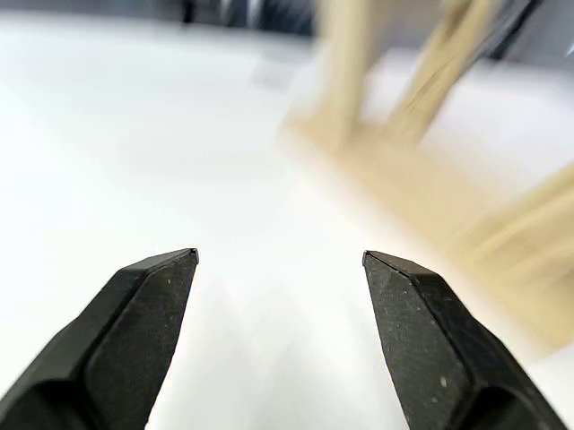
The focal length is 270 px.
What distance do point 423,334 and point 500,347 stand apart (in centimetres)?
1.4

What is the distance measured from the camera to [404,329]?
0.07 metres

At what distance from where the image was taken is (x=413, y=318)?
6.6 cm

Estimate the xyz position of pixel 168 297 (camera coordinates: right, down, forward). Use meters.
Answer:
(-0.034, 0.018, 0.079)

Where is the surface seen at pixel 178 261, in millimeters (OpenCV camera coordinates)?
(-35, 8, 87)

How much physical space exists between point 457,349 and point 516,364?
1.2 cm

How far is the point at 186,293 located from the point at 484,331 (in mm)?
85

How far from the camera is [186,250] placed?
0.10 meters

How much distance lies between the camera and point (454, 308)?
0.06m

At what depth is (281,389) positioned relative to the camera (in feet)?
0.38

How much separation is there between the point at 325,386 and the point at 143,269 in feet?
0.31

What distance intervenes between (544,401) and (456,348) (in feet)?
0.06

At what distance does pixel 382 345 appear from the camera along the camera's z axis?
0.280 ft

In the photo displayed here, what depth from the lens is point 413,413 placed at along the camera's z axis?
66 millimetres

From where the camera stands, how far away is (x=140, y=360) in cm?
6.5

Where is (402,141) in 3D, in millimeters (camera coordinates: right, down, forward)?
(129, -105, 304)

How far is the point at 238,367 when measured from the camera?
0.12 m
